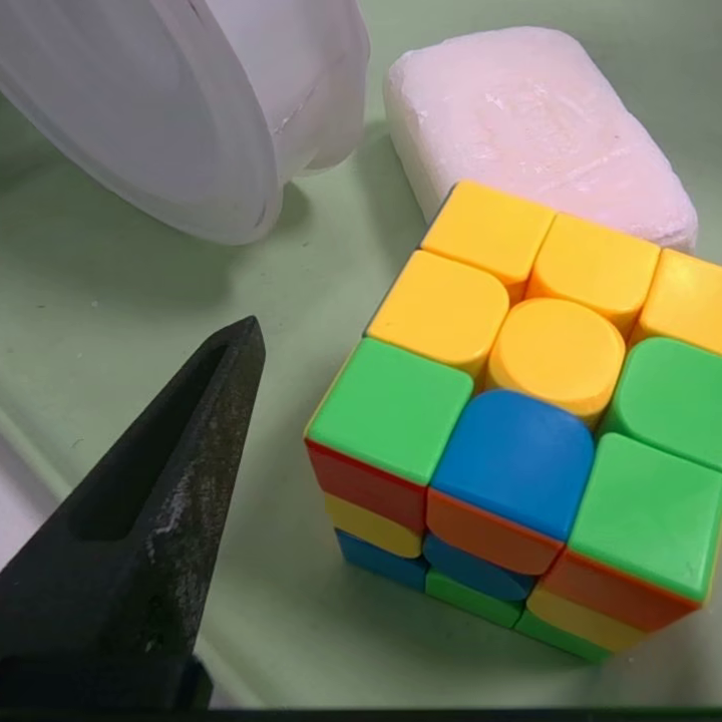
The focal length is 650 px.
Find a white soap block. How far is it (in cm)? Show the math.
Location: (508, 118)
Opposite edges: (386, 112), (656, 144)
Span in the image = sqrt((656 - 386)^2 + (144 - 112)^2) = 272 px
True span: about 7.1 cm
Distance from the camera = focal length * true span / span in the image = 650 * 7.1 / 272 = 17.0 cm
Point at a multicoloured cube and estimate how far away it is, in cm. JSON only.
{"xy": [526, 427], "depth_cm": 8.7}
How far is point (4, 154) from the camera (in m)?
0.190
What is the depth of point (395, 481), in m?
0.085
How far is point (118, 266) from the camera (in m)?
0.171
